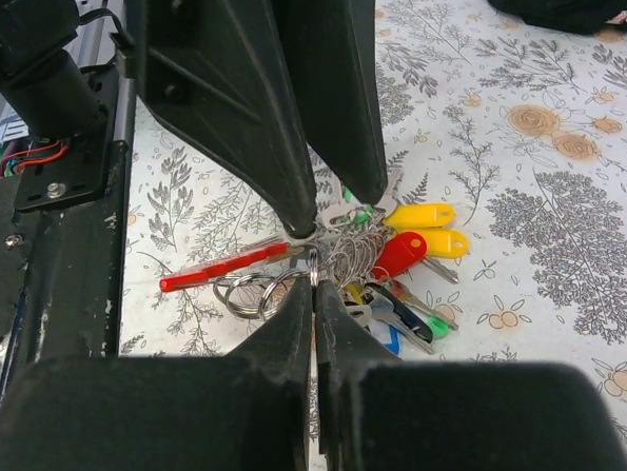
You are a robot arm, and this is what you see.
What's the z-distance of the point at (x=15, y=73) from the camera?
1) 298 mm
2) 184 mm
1)
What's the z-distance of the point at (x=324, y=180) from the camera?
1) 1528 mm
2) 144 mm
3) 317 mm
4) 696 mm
3)
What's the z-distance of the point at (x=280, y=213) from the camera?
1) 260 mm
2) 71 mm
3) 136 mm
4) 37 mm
3)
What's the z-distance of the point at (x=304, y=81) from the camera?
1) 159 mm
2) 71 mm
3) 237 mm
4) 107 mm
1)
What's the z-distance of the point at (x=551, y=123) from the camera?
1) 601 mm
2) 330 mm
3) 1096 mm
2)
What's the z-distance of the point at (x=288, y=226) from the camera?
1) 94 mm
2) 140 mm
2)
